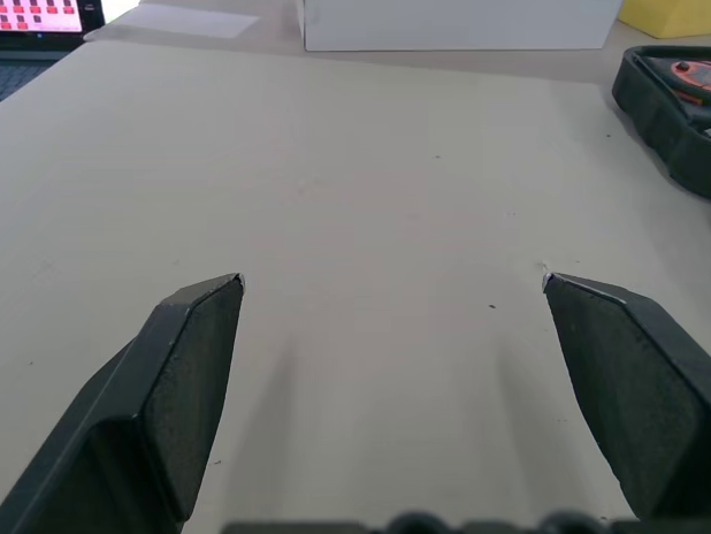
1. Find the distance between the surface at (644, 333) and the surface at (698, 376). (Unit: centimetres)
1.0cm
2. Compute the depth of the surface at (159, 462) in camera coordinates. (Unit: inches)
2.4in
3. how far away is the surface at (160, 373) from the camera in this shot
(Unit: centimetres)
6.3cm
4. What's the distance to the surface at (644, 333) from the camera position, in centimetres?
6.9cm
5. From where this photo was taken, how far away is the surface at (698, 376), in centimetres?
6.1cm
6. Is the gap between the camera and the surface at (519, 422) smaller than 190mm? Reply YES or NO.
YES
